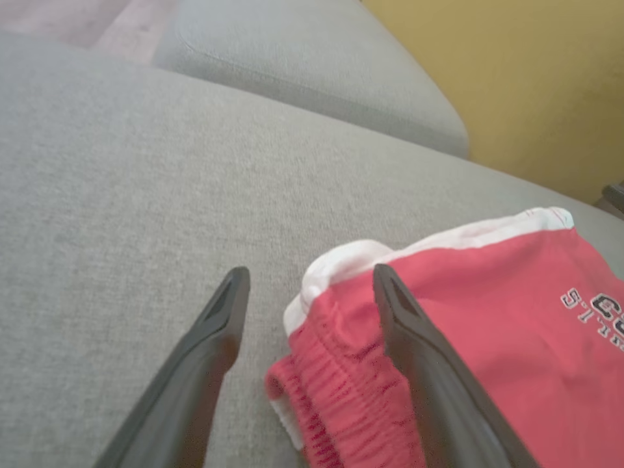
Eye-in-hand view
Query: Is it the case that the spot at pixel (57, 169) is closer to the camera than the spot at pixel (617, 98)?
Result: yes
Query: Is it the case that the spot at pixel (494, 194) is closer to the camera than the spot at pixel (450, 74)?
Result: yes
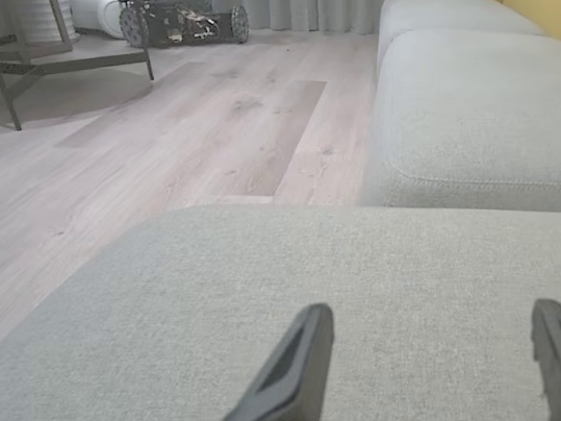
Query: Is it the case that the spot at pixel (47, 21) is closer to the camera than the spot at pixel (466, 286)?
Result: no
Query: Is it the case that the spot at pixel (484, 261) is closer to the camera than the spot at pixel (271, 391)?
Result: no
